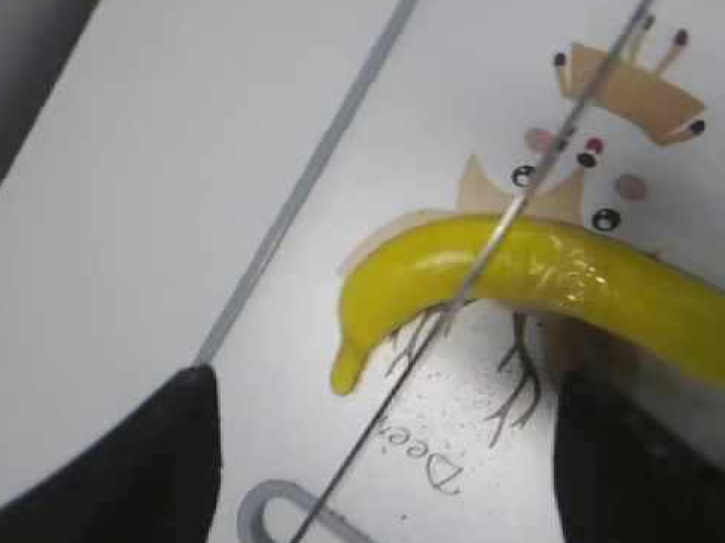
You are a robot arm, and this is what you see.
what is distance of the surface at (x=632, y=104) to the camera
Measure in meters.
0.310 meters
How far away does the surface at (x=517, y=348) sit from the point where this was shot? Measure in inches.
12.5 inches
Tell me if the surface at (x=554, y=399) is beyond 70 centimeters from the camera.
Nope
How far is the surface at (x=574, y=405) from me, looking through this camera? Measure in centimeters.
11.0 centimeters
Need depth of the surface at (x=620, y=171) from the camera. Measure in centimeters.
31.0 centimeters
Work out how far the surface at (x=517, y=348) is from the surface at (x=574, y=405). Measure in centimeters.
21.1 centimeters
